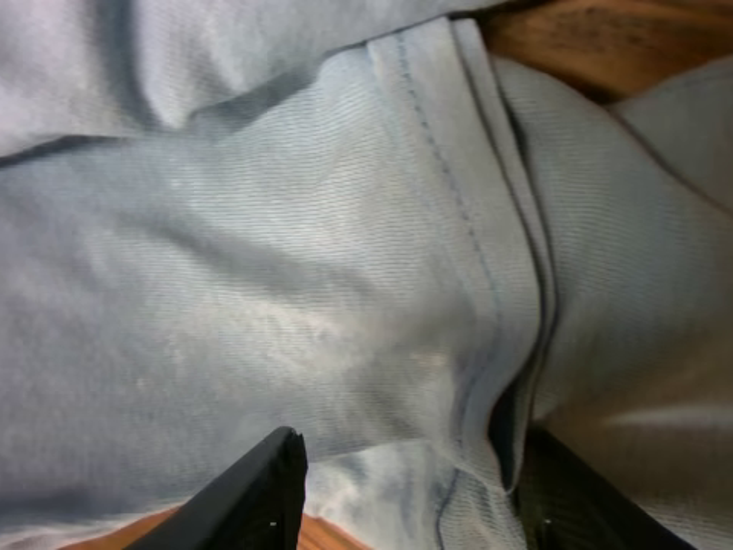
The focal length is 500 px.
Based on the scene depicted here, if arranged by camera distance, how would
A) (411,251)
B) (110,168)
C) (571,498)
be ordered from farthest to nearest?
(110,168), (411,251), (571,498)

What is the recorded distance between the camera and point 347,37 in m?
0.08

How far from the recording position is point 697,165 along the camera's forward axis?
75 millimetres

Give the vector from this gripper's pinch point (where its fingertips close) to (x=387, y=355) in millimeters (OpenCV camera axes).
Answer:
(-4, -18, 5)

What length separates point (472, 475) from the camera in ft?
0.32

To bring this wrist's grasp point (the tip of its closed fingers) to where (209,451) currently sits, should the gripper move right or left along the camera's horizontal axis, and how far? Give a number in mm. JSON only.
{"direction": "left", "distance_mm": 44}

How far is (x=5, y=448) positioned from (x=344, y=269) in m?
0.10

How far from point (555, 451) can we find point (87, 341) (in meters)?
0.11

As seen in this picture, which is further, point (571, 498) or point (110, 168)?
point (110, 168)

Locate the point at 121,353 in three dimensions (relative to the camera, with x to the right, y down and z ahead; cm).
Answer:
(-5.7, 1.8, 12.1)

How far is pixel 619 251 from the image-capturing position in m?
0.08

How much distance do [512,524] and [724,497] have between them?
3.9 centimetres

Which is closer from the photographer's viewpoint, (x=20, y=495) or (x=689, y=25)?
(x=689, y=25)

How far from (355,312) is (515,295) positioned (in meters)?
0.03

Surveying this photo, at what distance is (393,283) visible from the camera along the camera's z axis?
0.312 ft

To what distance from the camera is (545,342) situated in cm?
8.7

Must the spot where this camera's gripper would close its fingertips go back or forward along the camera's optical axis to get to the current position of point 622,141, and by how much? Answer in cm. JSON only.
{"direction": "back", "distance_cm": 1.7}

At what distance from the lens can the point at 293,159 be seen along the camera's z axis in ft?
0.32

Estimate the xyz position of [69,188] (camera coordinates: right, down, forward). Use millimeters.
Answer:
(-66, -19, 116)

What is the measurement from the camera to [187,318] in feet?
0.38

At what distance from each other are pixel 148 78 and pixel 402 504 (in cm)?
10.0

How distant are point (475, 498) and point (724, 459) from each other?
0.05 m

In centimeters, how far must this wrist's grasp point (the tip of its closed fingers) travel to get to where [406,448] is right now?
1.2

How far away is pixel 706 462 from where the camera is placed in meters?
0.08

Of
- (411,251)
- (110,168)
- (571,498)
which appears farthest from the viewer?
(110,168)

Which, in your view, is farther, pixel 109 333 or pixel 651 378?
pixel 109 333

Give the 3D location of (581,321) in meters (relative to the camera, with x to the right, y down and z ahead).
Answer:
(0.038, 0.008, 0.085)
